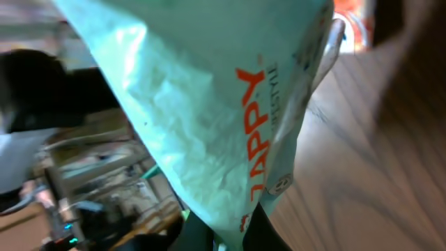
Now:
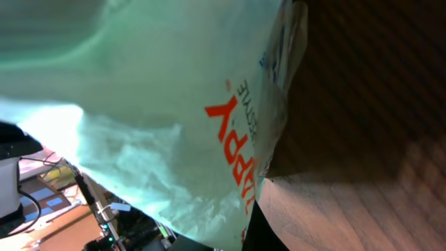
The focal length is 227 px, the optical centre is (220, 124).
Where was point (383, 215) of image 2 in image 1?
[440, 174]
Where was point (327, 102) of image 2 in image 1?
[414, 99]
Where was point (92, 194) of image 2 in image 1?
[59, 190]
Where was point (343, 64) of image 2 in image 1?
[433, 77]
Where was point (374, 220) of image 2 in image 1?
[432, 179]
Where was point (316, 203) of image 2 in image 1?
[385, 170]
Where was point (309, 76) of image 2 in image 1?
[405, 82]
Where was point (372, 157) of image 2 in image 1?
[441, 135]
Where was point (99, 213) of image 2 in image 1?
[62, 211]
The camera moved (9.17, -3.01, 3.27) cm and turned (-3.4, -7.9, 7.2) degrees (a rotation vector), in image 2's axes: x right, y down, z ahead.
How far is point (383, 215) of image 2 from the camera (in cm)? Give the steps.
In image 1: (440, 174)
Lens distortion: small
Without the rotation = (440, 174) rotated by (3.4, 7.9, -7.2) degrees = (513, 133)
Parallax in x = 513 − 383 = 130 px
Pixels from centre = 513 − 220 = 293 px
Depth = (focal length × move right − pixels from centre × move ahead) / parallax = (227 × 9.17 − 293 × 3.27) / 130 = (2081.59 − 958.11) / 130 = 1123.48 / 130 = 8.6 cm
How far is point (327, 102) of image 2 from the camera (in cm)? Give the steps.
In image 1: (414, 99)
Lens distortion: small
Without the rotation = (414, 99) rotated by (3.4, 7.9, -7.2) degrees = (472, 50)
Parallax in x = 472 − 327 = 145 px
Pixels from centre = 472 − 220 = 252 px
Depth = (focal length × move right − pixels from centre × move ahead) / parallax = (227 × 9.17 − 252 × 3.27) / 145 = (2081.59 − 824.04) / 145 = 1257.55 / 145 = 8.7 cm
